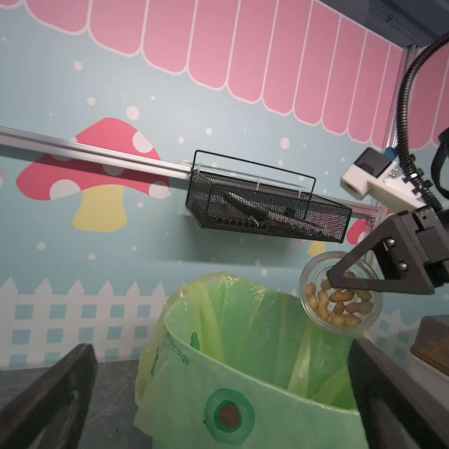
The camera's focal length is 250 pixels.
| fingertip distance (the green bag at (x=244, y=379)) | 0.112 m |
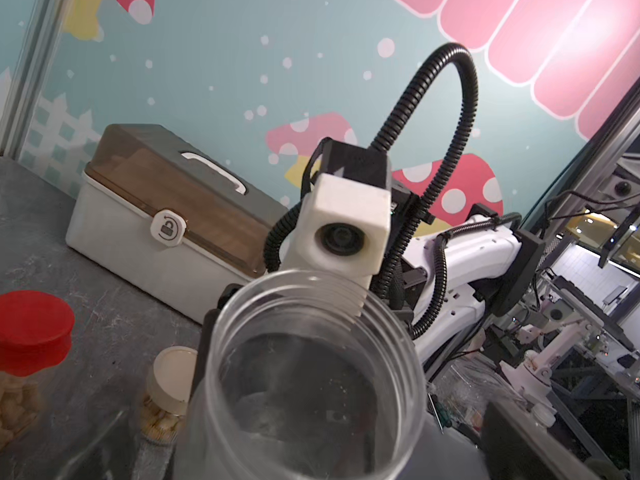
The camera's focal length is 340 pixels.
| fingertip distance (the jar at (x=18, y=341)) | 0.286 m |
